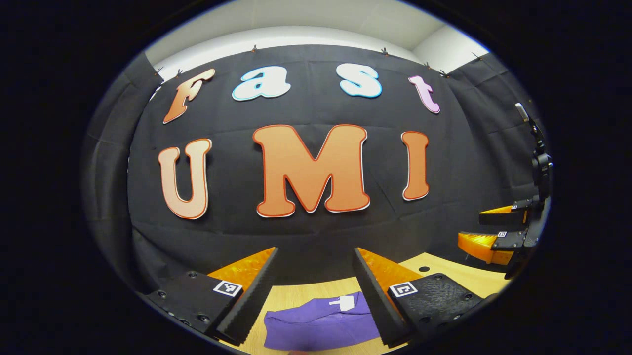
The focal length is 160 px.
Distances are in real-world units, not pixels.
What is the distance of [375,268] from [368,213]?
0.496m

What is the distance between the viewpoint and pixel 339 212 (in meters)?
0.540

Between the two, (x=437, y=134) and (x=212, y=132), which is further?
(x=437, y=134)

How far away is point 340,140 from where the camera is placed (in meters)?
0.513

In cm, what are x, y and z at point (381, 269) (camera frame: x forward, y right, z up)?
(8.8, 4.7, -7.3)

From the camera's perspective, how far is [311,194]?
0.507m

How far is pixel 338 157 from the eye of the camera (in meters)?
0.518

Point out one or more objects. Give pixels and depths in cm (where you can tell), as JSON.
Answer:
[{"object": "white tag", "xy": [345, 302]}, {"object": "purple garment", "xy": [318, 325]}, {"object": "table", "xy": [316, 293], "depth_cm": 52.5}]

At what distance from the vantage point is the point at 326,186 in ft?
1.694

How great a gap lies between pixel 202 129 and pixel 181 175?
210mm

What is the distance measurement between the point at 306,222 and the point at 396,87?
0.773 m

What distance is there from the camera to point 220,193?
0.455 metres

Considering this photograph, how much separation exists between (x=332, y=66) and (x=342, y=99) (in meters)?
0.194

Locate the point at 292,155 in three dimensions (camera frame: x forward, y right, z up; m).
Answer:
(0.487, -0.073, 0.086)

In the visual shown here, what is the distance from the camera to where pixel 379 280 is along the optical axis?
0.246 ft

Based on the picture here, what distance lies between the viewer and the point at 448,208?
0.668 meters
